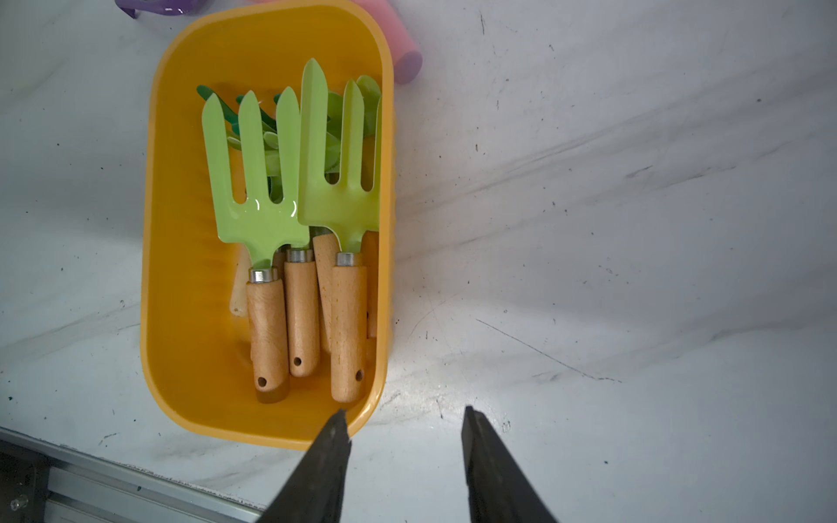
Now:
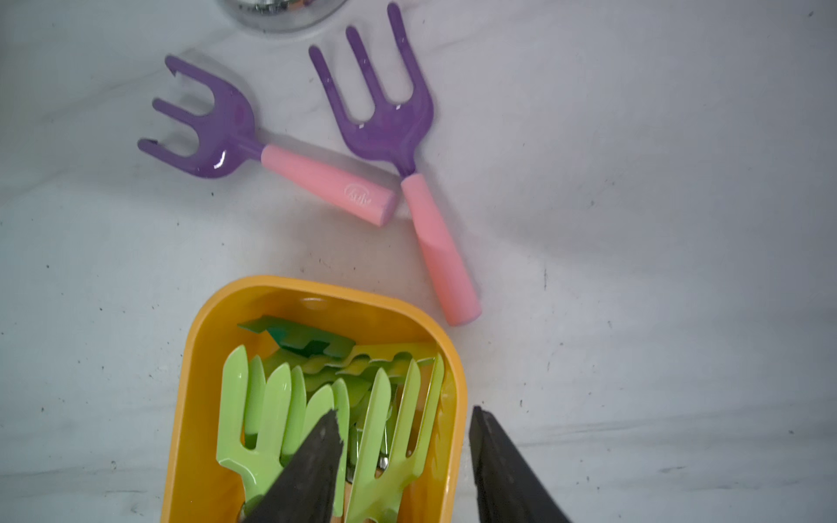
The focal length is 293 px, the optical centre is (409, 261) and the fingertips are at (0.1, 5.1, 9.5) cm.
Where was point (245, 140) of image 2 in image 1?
out of view
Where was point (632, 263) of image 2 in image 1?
out of view
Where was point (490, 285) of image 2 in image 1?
[431, 43]
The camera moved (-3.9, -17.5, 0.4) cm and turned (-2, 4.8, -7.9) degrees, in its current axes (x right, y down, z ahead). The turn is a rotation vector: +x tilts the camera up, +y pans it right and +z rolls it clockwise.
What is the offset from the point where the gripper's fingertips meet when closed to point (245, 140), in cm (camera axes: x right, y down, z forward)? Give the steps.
Same point in image 1: out of view, so can't triangulate
Estimated depth ≈ 21.7 cm
Right of the camera ≈ -12.1 cm
Down from the camera ≈ -8.4 cm
Offset = (right, down, depth) - fingertips = (-12.1, -8.4, 21.7) - (0.1, 5.1, 9.5) = (-12.2, -13.5, 12.2) cm
Between the fingers? no
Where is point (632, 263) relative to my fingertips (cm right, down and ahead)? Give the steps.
Same point in image 1: out of view, so can't triangulate
Estimated depth ≈ 20.5 cm
Right of the camera = (x - centre x) · depth / focal length = (632 - 409) · 20.5 / 293 = 15.6 cm
Down from the camera = (y - centre y) · depth / focal length = (263 - 261) · 20.5 / 293 = 0.1 cm
Offset = (right, down, depth) - fingertips = (15.6, 0.1, 20.5) - (0.1, 5.1, 9.5) = (15.5, -5.0, 11.0) cm
Between the fingers? no
